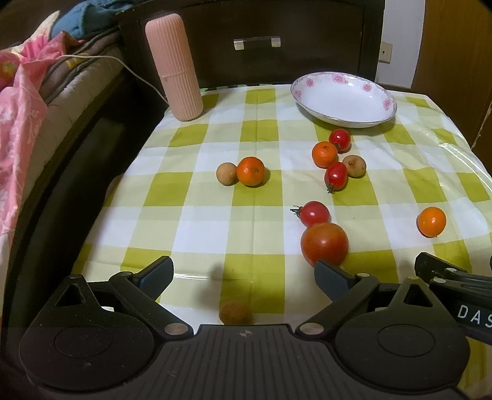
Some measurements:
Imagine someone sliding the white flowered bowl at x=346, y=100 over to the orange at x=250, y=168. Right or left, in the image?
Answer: left
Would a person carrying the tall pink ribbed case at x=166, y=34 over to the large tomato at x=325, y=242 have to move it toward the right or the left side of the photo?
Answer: right
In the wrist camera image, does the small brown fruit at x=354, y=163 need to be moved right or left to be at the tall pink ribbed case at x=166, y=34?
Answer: left
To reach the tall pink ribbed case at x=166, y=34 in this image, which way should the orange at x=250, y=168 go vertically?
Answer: up
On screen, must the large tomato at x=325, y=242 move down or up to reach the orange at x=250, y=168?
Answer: up
